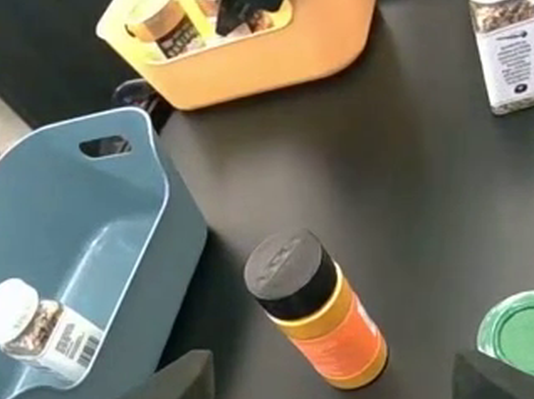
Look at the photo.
To swap the places of the black lid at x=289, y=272 and the white-lidded spice jar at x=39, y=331, which way in the image must the black lid move, left or right? Answer: left
Of right or left, which half of the picture contains the white-lidded spice jar? Answer: left
